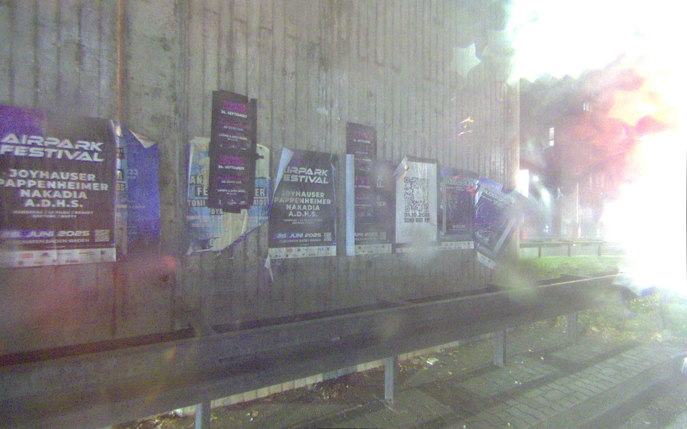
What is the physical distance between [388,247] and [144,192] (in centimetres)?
208

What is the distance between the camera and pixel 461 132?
3.90m

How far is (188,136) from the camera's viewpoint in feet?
7.83

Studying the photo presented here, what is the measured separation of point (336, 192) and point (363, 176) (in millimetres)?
307

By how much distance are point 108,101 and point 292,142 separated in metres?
1.21

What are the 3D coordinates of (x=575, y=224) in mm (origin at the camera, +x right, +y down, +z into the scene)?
(23661, 731, 36379)

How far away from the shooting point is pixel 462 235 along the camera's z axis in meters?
3.91

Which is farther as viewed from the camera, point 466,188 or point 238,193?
point 466,188

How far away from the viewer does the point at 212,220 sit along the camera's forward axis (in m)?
2.48

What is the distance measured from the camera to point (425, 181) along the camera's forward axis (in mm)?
3582

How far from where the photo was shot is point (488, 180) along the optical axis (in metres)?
3.83

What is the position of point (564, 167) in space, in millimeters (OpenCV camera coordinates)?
(26811, -5912, 43258)

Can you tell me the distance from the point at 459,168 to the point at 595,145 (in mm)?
61513

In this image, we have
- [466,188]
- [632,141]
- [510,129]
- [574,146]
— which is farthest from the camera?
[632,141]

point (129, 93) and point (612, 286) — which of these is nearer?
point (129, 93)

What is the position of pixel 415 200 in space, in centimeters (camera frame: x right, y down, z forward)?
(68, -16, 348)

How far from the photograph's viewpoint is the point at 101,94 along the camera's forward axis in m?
2.15

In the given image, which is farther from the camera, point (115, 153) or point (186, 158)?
point (186, 158)

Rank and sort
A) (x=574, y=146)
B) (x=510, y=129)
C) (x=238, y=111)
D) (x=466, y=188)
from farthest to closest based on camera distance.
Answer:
1. (x=574, y=146)
2. (x=510, y=129)
3. (x=466, y=188)
4. (x=238, y=111)

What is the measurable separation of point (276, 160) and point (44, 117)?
1.37 metres

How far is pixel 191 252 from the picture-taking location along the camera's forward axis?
2.40 metres

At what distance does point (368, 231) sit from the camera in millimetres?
3196

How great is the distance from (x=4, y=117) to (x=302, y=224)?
1.85 meters
